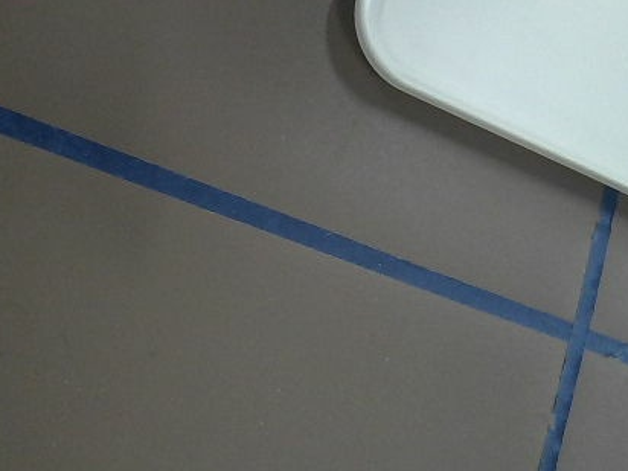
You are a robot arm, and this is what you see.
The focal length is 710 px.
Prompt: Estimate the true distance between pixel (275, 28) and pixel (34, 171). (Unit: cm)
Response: 11.8cm

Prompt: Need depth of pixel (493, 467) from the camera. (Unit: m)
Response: 0.330m

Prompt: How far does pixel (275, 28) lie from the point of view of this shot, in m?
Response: 0.308m

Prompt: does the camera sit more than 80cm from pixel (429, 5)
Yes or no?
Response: No

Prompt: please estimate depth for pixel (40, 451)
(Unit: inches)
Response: 10.2in

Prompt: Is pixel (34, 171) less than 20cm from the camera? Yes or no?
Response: No

